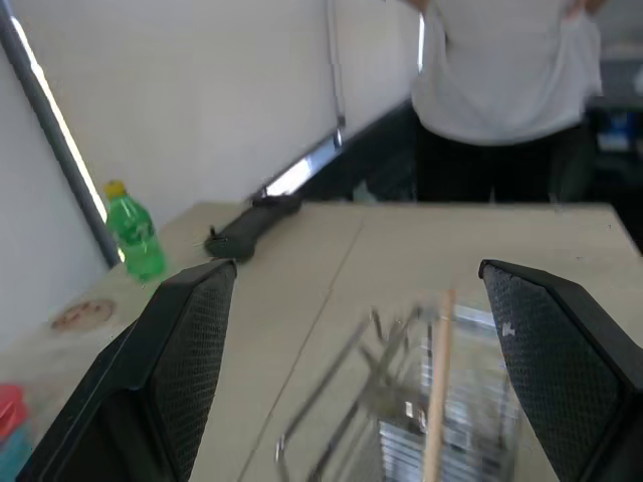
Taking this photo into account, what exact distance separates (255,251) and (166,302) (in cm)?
56.8

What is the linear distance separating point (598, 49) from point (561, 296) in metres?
0.978

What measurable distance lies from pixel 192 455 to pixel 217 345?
0.022 m

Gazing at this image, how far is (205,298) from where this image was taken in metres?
0.081

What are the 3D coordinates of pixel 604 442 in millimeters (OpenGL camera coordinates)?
(46, -32, -63)

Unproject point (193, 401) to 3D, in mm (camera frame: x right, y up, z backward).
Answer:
(-24, -29, -73)

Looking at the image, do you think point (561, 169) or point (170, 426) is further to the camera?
point (561, 169)

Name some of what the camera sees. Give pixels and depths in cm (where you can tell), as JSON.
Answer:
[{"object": "leaning chopstick", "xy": [436, 386]}, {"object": "white shirt", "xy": [502, 61], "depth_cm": 78.3}]

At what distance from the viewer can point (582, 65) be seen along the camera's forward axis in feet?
2.550

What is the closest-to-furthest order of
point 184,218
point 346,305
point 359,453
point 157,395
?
1. point 157,395
2. point 359,453
3. point 346,305
4. point 184,218

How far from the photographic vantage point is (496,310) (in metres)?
0.098

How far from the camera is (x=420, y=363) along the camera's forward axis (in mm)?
378

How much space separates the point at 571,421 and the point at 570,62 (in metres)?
0.918

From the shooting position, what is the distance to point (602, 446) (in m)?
0.063

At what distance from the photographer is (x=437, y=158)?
2.999 ft

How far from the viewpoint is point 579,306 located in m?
0.071

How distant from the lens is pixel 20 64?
0.727 metres

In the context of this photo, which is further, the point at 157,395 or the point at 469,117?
the point at 469,117
